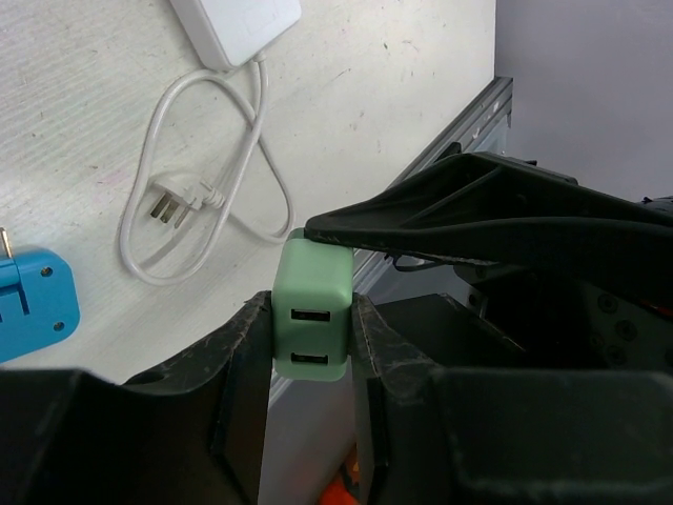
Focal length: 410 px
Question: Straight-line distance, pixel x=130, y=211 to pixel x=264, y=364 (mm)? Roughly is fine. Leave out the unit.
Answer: 188

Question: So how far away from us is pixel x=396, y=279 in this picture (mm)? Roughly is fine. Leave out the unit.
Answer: 595

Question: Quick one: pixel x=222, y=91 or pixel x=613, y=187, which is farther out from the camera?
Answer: pixel x=613, y=187

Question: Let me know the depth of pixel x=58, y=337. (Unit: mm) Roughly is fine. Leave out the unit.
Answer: 245

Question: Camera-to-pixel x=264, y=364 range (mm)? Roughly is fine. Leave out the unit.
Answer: 129

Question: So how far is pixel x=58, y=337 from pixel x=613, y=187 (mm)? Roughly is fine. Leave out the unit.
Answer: 823

